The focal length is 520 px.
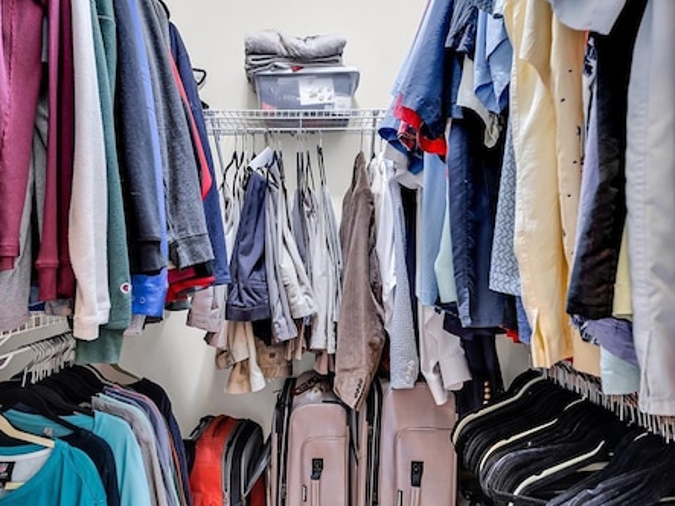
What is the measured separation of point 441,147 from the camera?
1.15 meters

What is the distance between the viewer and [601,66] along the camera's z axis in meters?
0.63

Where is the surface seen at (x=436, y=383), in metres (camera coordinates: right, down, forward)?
(0.30, 0.40, 1.62)

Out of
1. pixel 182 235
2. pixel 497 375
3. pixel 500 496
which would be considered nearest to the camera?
pixel 182 235

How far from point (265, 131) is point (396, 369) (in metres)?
1.02

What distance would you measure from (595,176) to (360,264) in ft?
3.67

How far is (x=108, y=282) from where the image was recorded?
81 cm

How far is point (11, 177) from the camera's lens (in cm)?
70

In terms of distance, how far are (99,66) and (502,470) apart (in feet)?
3.97

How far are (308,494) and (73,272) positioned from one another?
1325 mm

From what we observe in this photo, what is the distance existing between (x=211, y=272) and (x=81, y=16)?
52 cm

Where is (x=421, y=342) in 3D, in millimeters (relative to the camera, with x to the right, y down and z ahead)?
(250, 269, 1592)

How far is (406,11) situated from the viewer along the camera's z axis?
2058 millimetres

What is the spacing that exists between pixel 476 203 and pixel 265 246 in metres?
0.83

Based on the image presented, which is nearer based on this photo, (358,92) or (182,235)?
(182,235)

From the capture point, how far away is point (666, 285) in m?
0.57

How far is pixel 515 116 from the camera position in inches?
31.3

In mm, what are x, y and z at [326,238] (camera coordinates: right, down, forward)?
(-40, -50, 1806)

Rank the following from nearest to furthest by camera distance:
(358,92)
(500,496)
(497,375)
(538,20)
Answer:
(538,20) → (500,496) → (497,375) → (358,92)

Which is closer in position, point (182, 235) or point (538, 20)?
point (538, 20)

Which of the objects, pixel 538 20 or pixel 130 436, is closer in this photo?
pixel 538 20

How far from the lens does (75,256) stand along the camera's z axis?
2.44 ft

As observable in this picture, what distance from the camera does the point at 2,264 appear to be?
0.70 meters
